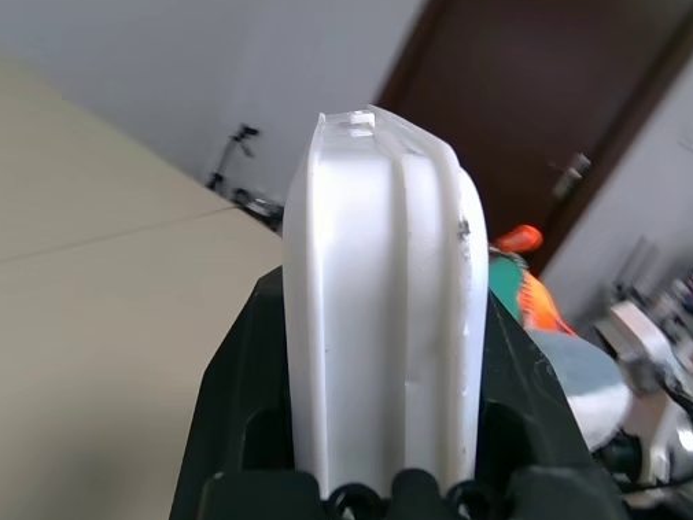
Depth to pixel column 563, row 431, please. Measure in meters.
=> 0.073
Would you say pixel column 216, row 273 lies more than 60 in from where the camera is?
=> No.
